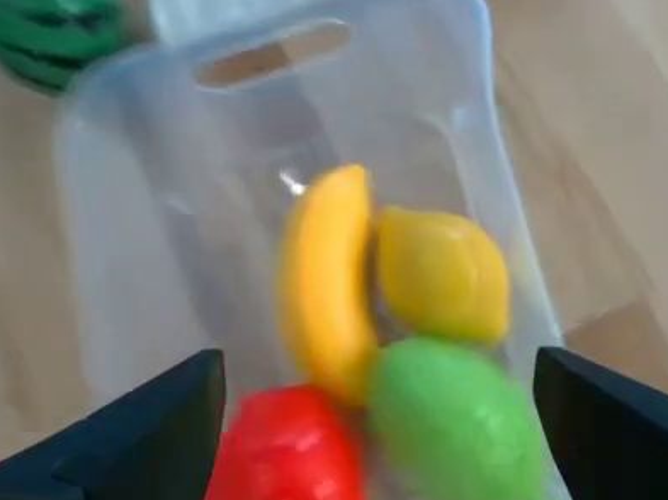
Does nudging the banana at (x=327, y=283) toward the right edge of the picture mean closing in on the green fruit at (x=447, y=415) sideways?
yes

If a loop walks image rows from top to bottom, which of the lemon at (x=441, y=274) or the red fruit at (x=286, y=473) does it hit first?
the lemon

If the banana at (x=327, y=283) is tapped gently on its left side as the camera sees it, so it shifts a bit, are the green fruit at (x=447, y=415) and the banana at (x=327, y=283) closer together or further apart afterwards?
closer together

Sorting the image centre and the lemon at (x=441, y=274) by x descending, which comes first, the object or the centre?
the object

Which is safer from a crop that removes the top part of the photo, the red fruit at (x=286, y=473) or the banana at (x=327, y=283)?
the red fruit

